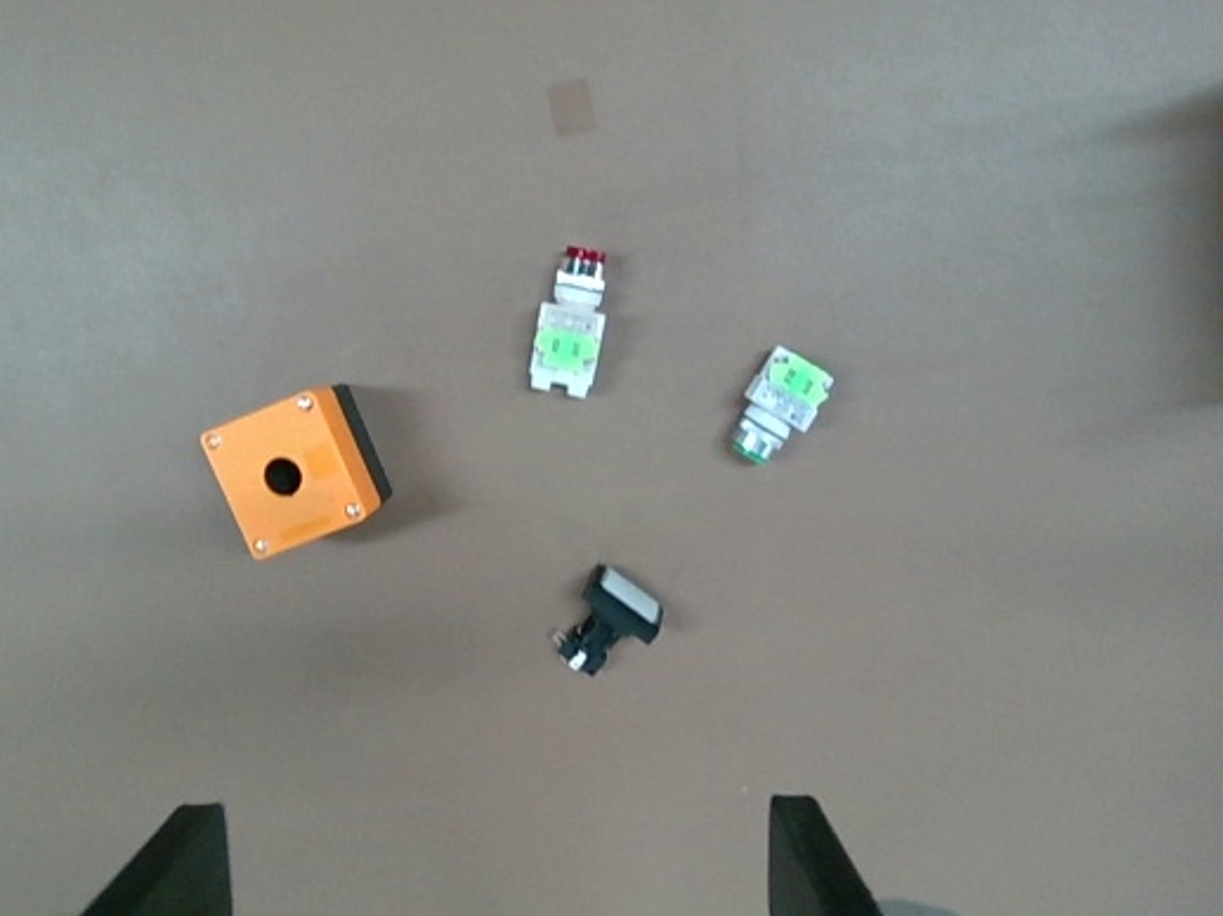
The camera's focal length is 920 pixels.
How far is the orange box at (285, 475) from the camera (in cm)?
51.7
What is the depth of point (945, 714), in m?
0.572
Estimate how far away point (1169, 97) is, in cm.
50.1
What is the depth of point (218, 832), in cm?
14.8
